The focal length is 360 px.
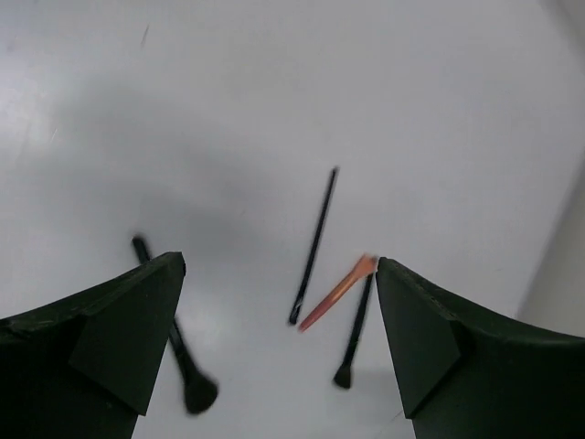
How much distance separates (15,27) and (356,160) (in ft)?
0.975

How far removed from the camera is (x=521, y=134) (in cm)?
53.7

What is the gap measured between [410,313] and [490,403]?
0.041m

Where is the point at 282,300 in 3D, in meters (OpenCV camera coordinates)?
(-0.010, 0.082, 0.380)

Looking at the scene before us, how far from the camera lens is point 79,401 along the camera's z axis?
8.0 cm

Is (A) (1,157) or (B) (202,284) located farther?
(B) (202,284)

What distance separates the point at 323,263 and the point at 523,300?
49.3 cm

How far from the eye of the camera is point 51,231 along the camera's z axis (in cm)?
26.0

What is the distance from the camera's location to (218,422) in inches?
14.81

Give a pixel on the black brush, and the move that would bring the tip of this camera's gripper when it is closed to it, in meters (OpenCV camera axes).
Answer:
[175,341], offset (-0.099, 0.090, 0.171)

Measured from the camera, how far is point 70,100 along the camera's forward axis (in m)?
0.247

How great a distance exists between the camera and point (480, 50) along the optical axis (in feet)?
1.465

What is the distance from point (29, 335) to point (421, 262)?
0.476m

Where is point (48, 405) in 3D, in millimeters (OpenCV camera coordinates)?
(-49, 37, 71)

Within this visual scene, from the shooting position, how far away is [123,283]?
0.105m

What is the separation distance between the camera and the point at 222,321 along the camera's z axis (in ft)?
1.145

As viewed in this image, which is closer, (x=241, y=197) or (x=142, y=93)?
(x=142, y=93)
